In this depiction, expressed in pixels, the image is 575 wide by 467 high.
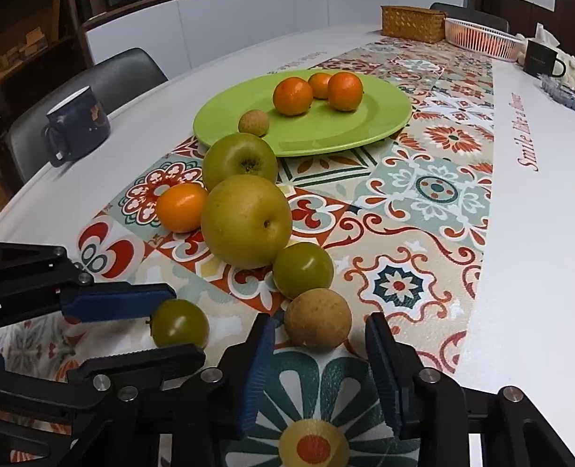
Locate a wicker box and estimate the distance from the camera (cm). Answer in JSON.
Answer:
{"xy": [412, 23], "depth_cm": 59.0}

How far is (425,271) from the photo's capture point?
148 millimetres

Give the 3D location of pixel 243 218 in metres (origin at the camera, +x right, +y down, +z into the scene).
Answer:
(-0.021, -0.007, 0.135)

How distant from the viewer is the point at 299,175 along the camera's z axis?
22.0 centimetres

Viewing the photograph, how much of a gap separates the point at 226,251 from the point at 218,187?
3.4 cm

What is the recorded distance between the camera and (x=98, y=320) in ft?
0.380

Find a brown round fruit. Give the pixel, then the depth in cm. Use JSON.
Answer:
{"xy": [318, 319], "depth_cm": 11.3}

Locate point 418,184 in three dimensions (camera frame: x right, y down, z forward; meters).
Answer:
(0.096, -0.037, 0.196)

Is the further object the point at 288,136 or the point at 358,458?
the point at 288,136

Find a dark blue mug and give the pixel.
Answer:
(76, 125)

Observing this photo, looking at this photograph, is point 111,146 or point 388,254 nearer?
point 388,254

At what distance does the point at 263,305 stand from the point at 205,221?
0.053m

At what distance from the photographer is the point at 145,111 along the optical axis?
1.344 ft

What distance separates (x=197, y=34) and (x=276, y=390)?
1.328 meters

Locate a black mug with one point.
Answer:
[541, 59]

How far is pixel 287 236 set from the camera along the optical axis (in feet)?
0.492

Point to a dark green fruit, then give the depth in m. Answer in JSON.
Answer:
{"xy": [180, 323], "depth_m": 0.121}

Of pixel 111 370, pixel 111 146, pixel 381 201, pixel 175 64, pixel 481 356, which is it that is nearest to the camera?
pixel 111 370

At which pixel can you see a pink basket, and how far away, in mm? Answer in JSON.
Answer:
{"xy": [480, 38], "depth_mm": 524}

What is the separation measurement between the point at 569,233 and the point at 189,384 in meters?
0.261

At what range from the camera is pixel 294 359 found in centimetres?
12.6

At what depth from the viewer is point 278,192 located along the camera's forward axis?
145 mm

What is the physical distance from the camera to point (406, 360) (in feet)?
0.271
